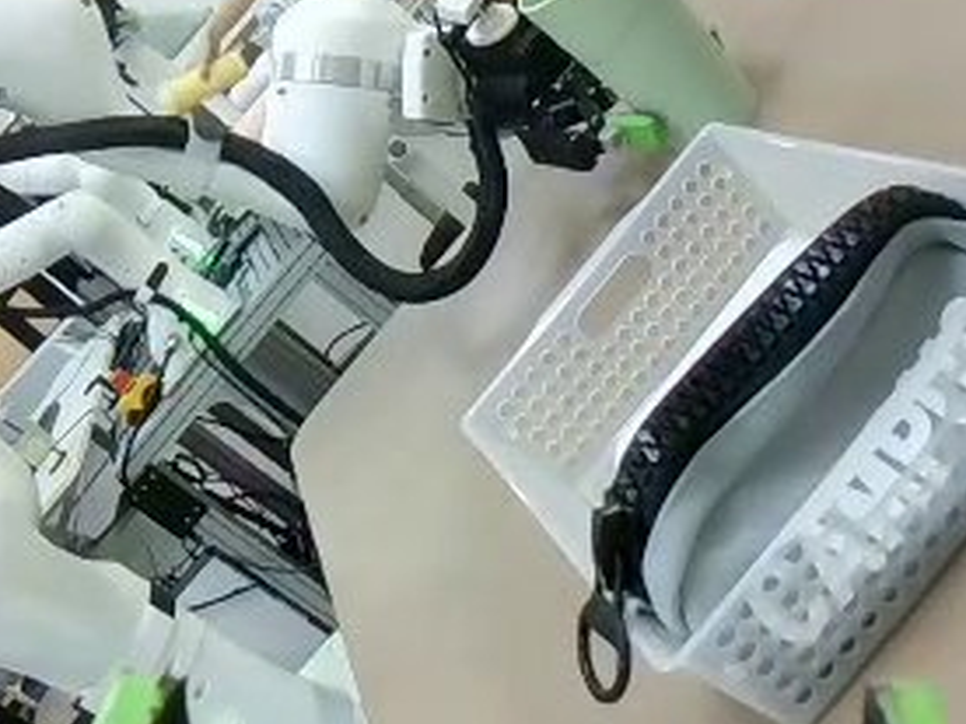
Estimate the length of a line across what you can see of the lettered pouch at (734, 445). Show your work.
Actual size ≈ 20.6 cm
Edge pixels: (579, 638), (934, 197)
Size in the image = √((934 − 579)² + (638 − 197)²) = 566 px
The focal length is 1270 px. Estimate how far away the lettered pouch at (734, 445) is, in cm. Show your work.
Distance = focal length × actual size ÷ size in the image = 1270 × 20.6 ÷ 566 = 46.2 cm
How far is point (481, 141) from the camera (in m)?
0.903
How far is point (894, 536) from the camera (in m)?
0.417
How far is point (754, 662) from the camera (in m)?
0.418
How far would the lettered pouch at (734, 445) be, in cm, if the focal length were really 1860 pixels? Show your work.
Distance = focal length × actual size ÷ size in the image = 1860 × 20.6 ÷ 566 = 67.7 cm
